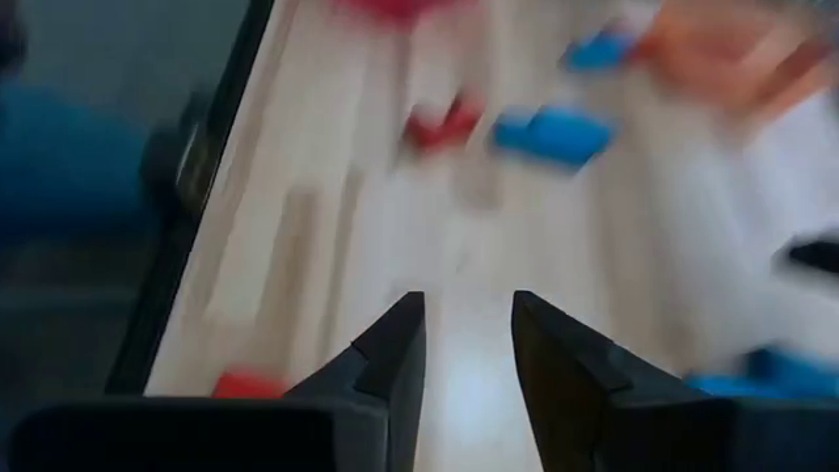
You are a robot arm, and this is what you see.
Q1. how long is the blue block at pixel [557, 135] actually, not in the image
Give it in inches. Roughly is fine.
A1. 4

